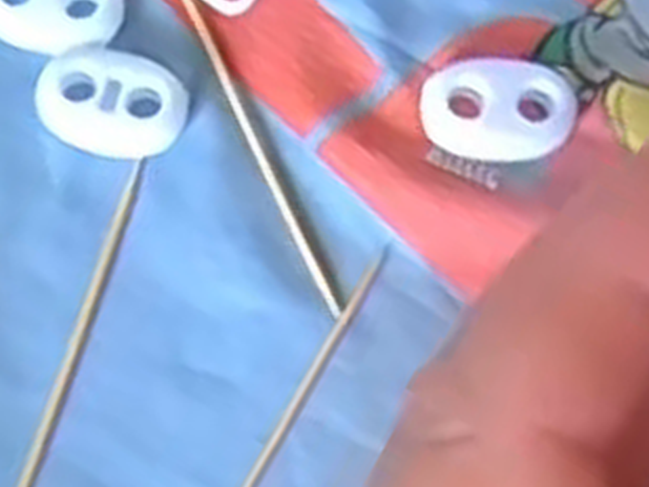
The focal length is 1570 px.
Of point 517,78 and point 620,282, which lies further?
point 517,78

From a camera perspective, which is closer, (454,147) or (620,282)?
(620,282)

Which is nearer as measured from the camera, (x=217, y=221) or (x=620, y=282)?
(x=620, y=282)

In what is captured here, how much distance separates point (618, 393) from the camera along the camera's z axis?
0.444 feet

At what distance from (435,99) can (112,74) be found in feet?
0.158

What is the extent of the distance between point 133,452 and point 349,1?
0.250 feet

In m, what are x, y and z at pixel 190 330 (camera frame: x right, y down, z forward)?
(-0.020, 0.013, 0.228)

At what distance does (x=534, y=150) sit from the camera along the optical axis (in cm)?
23.5

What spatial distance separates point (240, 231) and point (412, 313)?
0.091ft

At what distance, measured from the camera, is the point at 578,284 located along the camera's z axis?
137 millimetres

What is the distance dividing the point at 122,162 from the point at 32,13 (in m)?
0.027

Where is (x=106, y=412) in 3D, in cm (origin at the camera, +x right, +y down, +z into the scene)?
(-3.1, 2.4, 22.5)

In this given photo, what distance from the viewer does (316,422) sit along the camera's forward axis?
22.6 centimetres

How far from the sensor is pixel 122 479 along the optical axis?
0.223 metres

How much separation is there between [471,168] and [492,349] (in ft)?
0.330

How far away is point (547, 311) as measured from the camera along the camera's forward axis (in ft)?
0.446

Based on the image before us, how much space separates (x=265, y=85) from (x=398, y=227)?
3.0cm

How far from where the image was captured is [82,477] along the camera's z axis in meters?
0.222

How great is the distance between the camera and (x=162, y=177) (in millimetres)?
234

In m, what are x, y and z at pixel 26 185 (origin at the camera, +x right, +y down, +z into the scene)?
(-0.044, -0.009, 0.232)

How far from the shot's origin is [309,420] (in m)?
0.226
